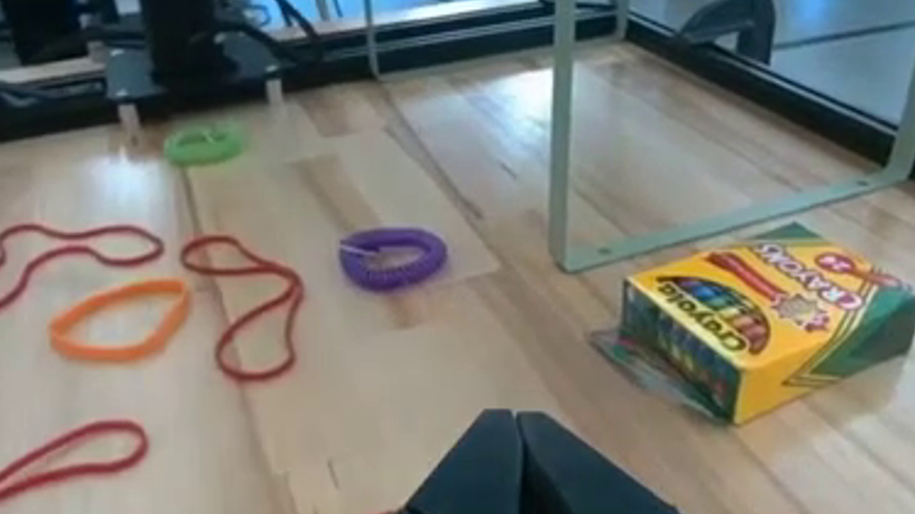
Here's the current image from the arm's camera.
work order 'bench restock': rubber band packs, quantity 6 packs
At what distance from the camera does the crayon box at <769, 319> appear, in inches?
Answer: 12.1 in or so.
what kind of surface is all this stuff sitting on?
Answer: a light wood-look surface
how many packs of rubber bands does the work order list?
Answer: it lists 6 packs of rubber bands.
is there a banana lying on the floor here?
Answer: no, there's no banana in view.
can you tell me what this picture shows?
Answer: a yellow and green crayola crayon box sits on a light wood-look surface near some red and orange bands and green and purple coils, with a pale metal frame behind and the dark tip of a gripper at the bottom.
